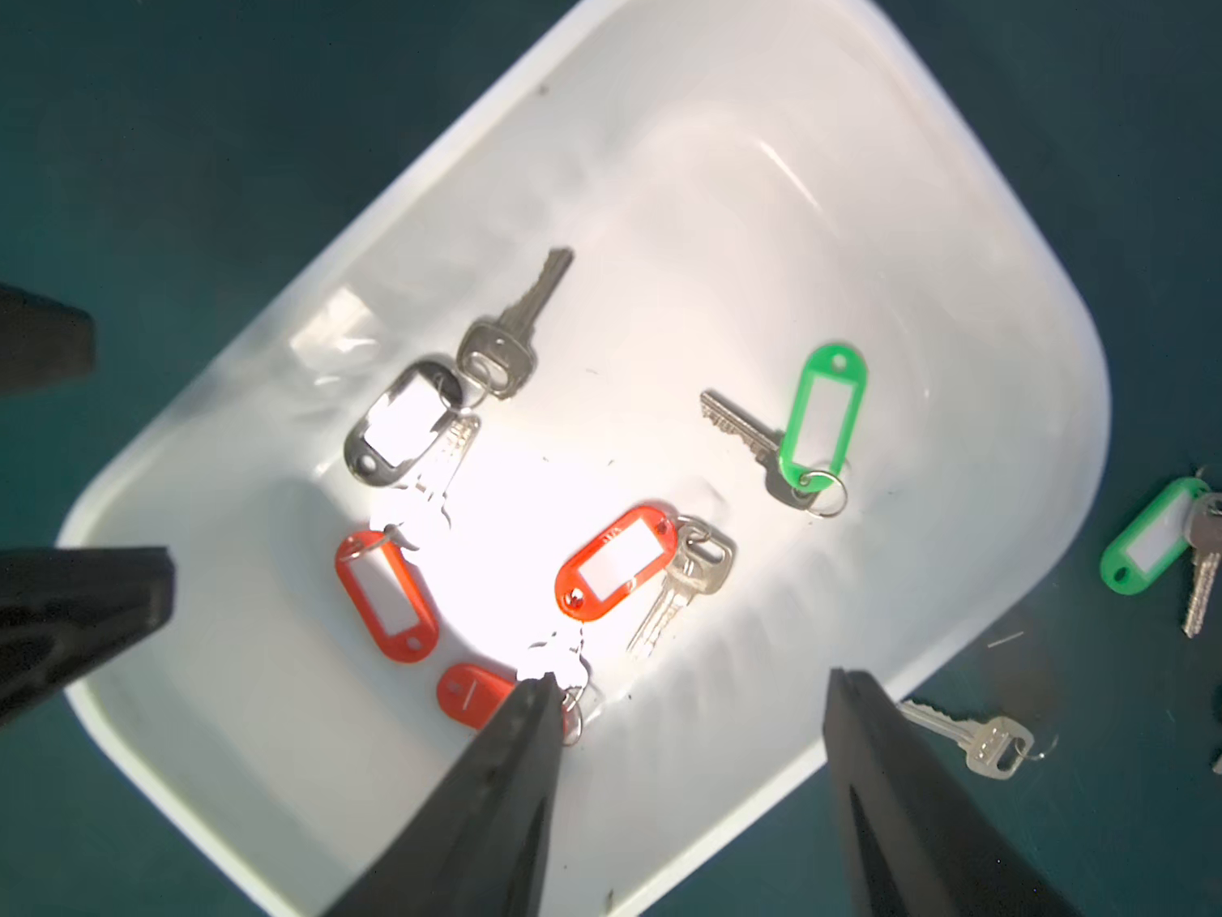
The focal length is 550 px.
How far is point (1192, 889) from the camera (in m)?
0.22
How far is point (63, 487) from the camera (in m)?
0.19
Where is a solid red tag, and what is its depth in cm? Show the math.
Location: (470, 694)
Opposite edges: (457, 721), (484, 668)
Size in the image = √((484 − 457)² + (721 − 668)²) = 59 px
True size ≈ 2.1 cm
Depth = focal length × true size ÷ size in the image = 550 × 2.1 ÷ 59 = 19.6 cm
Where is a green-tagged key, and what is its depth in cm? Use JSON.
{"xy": [1152, 546], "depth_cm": 20.2}
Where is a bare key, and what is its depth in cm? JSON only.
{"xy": [975, 737], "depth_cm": 21.2}
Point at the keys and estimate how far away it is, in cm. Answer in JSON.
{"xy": [621, 562], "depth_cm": 19.5}
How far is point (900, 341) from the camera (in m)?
0.18
